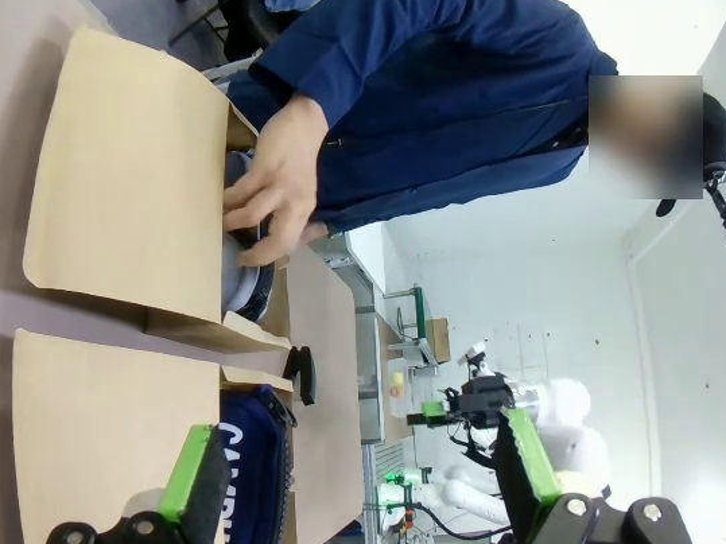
What is the depth value of the point at (119,228)?

~13.2 in.

What is the depth value of the point at (566,512)?

~3.7 in.

What is the depth value of the point at (41,97)?

~12.5 in.

What is the depth value of the point at (561,265)?

~141.6 in.

What is the depth value of the point at (6,295)?

~10.8 in.

What is the depth value of the point at (715,379)?

~88.6 in.

